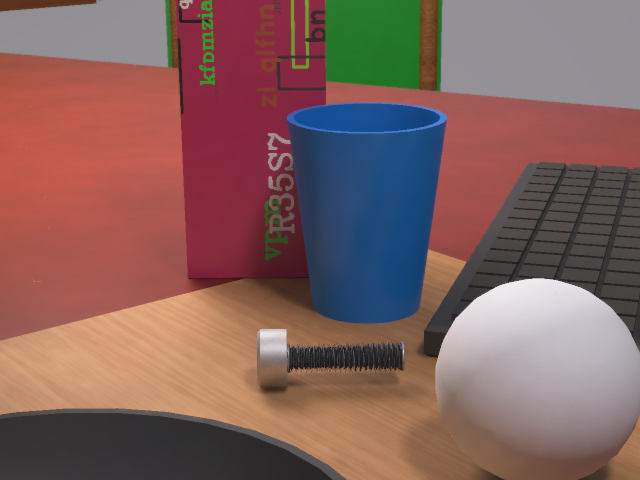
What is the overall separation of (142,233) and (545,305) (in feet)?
1.144

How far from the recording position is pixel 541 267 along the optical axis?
560 mm

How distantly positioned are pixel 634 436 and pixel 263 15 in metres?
0.258

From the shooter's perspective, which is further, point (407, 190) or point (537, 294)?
point (407, 190)

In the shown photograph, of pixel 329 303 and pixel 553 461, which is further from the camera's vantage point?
pixel 329 303

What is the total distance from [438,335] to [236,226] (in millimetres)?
138

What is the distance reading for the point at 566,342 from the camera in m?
0.366

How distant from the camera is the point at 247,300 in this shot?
0.571m

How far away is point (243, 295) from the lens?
578 mm

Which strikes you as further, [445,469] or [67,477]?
[445,469]

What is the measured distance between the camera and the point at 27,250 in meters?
0.651

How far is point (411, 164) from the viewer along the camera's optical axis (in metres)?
0.516

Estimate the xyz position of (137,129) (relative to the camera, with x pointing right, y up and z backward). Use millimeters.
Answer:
(-143, 86, -952)

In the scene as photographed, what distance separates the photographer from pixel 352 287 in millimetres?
535

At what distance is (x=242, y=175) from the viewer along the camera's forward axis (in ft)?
1.921

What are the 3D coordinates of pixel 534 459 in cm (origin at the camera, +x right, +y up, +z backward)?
(6.5, -6.7, -37.0)

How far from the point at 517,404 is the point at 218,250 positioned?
260 mm
